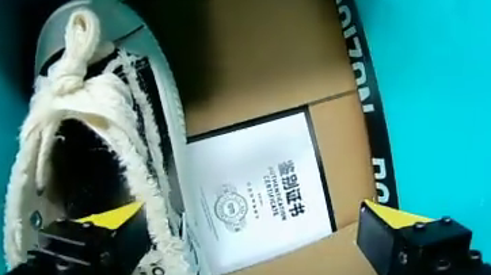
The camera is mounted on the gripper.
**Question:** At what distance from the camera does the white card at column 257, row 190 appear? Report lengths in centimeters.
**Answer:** Around 21.9 cm.

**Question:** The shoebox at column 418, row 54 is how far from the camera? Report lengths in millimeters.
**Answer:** Somewhere near 167 mm.

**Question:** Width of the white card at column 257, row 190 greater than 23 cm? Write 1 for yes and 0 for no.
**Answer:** 0

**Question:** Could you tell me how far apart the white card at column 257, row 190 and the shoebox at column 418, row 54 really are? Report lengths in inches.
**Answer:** They're about 6.1 in apart.

